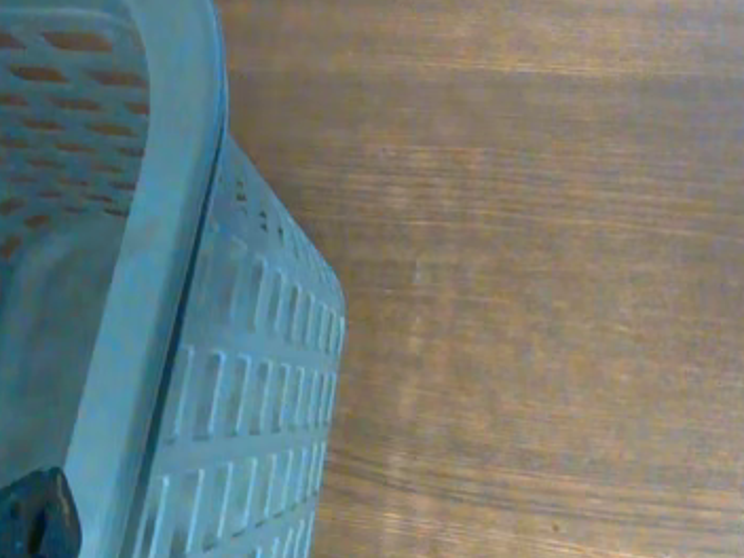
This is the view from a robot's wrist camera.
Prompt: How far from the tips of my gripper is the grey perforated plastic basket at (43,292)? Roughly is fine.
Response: 0.43 m

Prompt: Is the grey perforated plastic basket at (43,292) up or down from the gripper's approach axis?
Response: down

